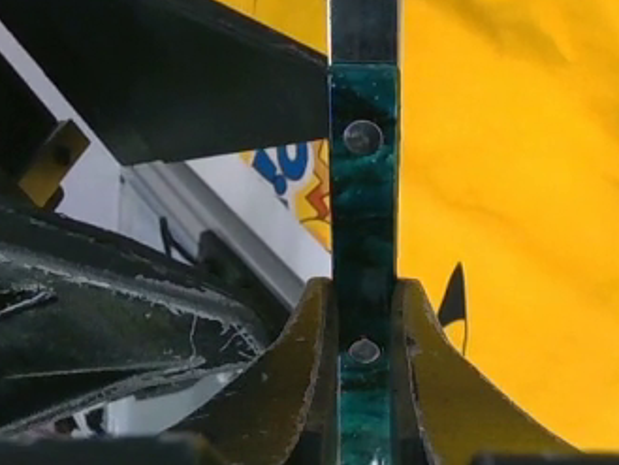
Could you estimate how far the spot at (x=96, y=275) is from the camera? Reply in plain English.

Along the camera's viewing axis, the spot at (x=96, y=275) is 4.7 inches out.

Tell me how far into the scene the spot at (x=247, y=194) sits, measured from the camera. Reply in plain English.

The distance between the lens and the spot at (x=247, y=194) is 25.7 inches.

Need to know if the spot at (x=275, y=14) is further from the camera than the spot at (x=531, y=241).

yes

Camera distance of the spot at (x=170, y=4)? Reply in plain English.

The spot at (x=170, y=4) sits 6.1 inches from the camera.

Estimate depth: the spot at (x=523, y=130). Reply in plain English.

Looking through the camera, the spot at (x=523, y=130) is about 14.9 inches away.

